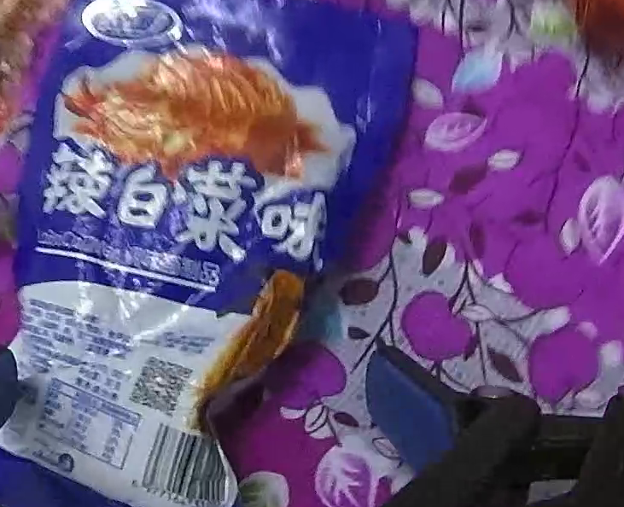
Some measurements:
Camera distance of the blue packet located at x=186, y=201? No need to be exact. Don't use digits.
seven inches
distance from camera to the spot at pixel x=481, y=303? No need to be exact. Don't use digits.
seven inches
Roughly how far is the blue packet located at x=186, y=201 from the spot at pixel x=622, y=57 in the actual scene? No need to be exact. Don't use digits.
six inches
i need the depth for the spot at pixel x=440, y=37
No need to be exact. Don't use digits.
eight inches
Let me know the depth of the spot at pixel x=396, y=370. No need to be exact. Don't use digits.
five inches
i need the depth for the spot at pixel x=242, y=275
No need to be exact. Don't use digits.
seven inches
Checking: how far is the spot at pixel x=568, y=27 from my camera right now? No need to be exact. Don't use digits.
seven inches
Depth to the spot at pixel x=602, y=201, please. No need to be exact. Don't use digits.
seven inches
